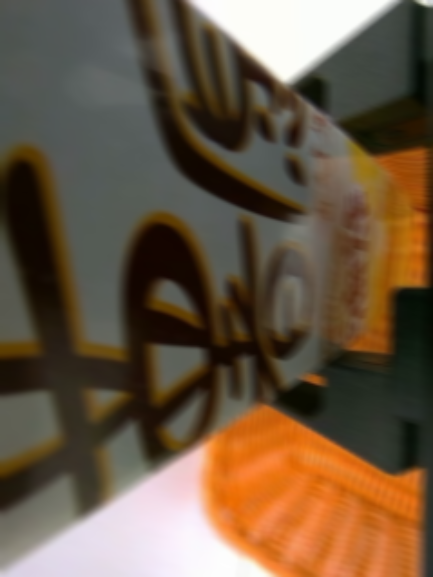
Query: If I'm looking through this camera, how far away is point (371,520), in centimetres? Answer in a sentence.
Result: Its depth is about 27.8 cm.
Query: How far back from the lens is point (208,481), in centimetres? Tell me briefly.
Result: Roughly 29.1 cm.
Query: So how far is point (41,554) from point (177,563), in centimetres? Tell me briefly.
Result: About 13.1 cm.
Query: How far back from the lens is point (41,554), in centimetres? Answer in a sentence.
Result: It's about 20.0 cm away.
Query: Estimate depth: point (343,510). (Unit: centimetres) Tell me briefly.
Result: Maybe 28.8 cm.
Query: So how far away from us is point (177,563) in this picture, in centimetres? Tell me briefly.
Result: Roughly 29.1 cm.
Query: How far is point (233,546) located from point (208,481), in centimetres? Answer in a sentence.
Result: The distance is about 4.7 cm.
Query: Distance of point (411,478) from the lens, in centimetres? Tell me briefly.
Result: 27.4 cm.
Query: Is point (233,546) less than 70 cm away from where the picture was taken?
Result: yes
